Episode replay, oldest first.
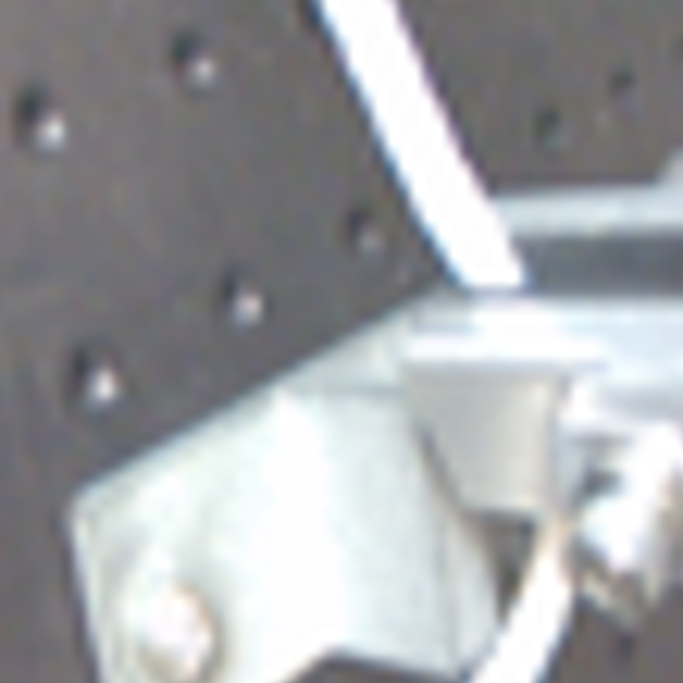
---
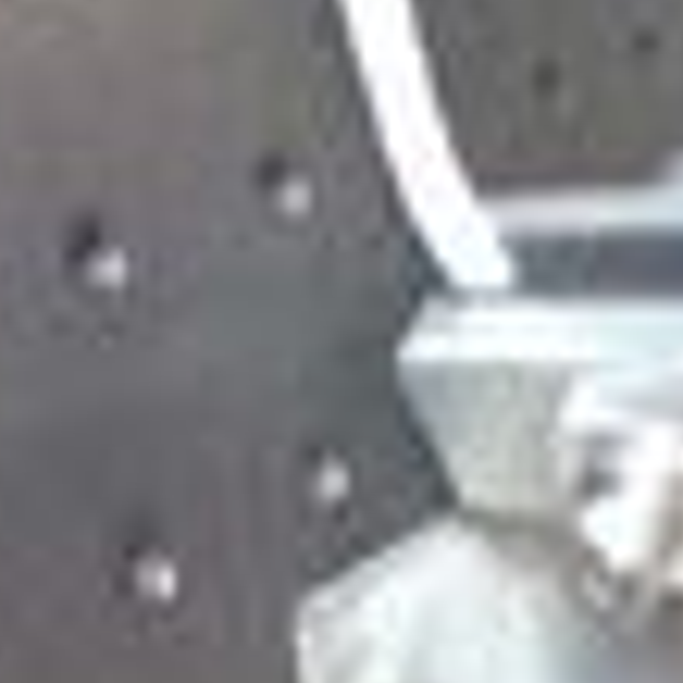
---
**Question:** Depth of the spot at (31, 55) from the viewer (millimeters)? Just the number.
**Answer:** 123

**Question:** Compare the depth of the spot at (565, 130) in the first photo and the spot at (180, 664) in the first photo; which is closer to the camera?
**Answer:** spot at (180, 664) in the first photo

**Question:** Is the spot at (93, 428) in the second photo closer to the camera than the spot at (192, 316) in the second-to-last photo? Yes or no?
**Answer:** yes

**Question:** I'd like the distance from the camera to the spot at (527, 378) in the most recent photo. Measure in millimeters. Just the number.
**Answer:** 135

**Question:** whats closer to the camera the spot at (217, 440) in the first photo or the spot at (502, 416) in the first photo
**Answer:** spot at (502, 416) in the first photo

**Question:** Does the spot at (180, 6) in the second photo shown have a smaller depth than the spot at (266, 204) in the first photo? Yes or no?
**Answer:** yes

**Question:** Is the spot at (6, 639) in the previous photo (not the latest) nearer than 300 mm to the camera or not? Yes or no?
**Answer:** yes

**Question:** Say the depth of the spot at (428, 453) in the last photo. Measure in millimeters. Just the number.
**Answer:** 160

